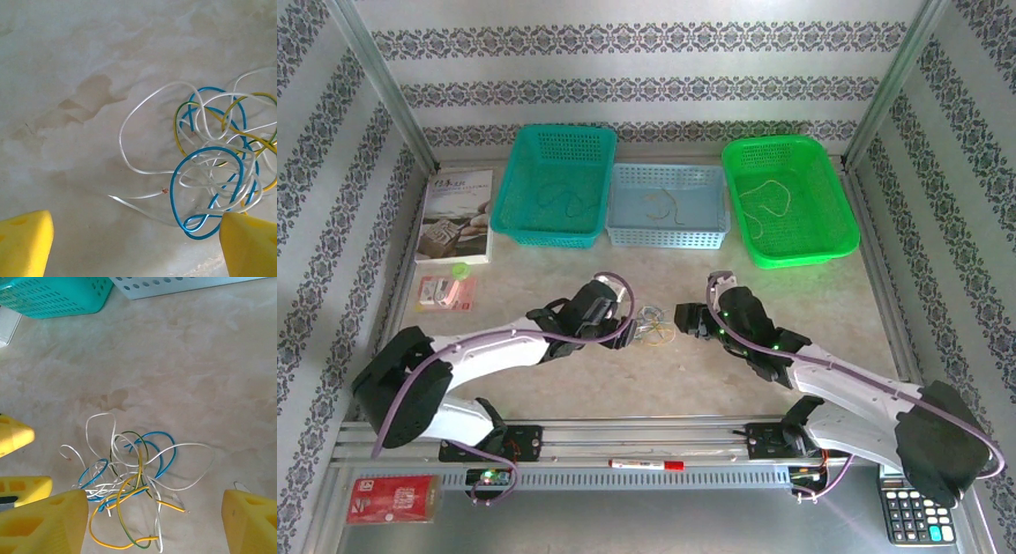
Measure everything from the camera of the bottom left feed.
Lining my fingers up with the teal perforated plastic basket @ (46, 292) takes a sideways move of 5.6 in to the left.
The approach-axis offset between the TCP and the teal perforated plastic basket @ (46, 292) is 10.9 in.
